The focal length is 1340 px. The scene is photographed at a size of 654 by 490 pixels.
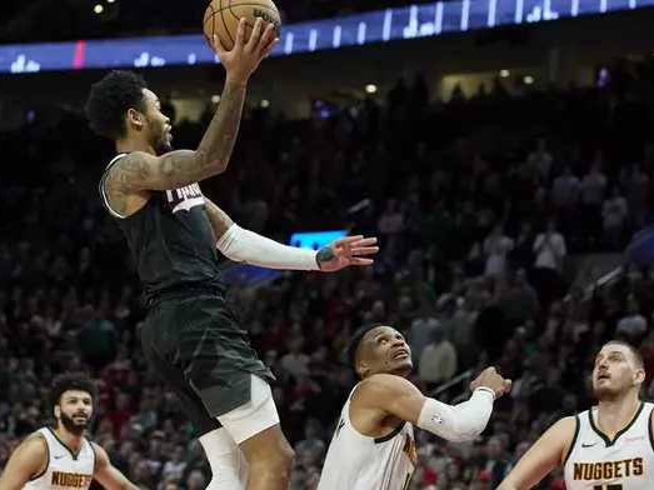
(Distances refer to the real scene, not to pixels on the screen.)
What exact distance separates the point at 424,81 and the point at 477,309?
7.56m

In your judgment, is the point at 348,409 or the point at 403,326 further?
the point at 403,326

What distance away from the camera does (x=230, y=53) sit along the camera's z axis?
4.43m

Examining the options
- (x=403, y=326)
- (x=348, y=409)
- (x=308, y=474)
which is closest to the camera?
(x=348, y=409)

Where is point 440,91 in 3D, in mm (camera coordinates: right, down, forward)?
(1841, -2479, 21692)

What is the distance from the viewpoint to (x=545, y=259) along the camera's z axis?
1428 cm

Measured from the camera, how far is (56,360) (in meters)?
16.2

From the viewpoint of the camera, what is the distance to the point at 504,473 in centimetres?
1032

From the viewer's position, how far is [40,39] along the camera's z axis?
77.9 ft

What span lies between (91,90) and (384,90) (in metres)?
17.9

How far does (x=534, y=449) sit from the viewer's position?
5.93 meters

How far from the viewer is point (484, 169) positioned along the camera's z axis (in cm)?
1641

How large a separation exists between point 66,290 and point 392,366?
13228 millimetres

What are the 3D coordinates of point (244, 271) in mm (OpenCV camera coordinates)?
(-1116, 364, 18122)

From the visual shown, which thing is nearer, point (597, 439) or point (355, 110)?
point (597, 439)

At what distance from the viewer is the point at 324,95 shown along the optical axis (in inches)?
930

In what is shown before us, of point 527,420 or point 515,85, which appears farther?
point 515,85

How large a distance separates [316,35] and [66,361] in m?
7.45

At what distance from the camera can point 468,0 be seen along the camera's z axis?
61.7 ft

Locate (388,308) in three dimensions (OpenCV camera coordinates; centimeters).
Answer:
(66, 68, 1436)

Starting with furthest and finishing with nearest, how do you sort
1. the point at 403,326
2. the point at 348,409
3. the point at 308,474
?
the point at 403,326, the point at 308,474, the point at 348,409

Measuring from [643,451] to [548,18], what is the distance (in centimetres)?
1287

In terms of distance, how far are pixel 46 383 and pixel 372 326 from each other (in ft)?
34.9
